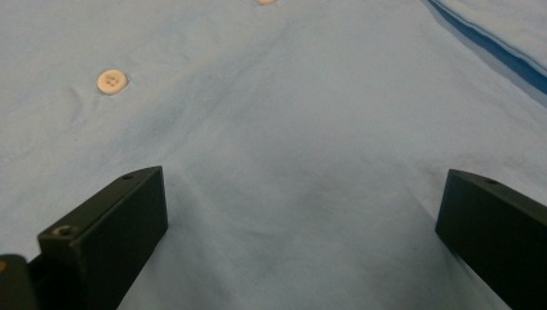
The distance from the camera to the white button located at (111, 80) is 0.12 meters.
